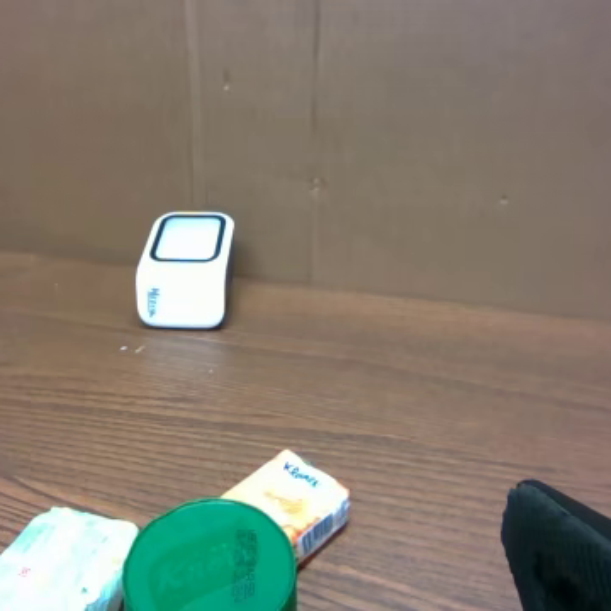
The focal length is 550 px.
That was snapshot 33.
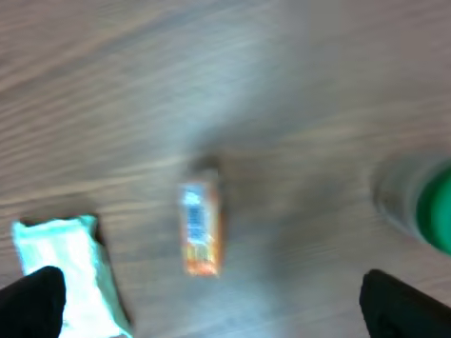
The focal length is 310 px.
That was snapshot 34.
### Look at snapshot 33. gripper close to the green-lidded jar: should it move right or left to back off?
right

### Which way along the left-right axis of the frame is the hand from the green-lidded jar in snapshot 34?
left

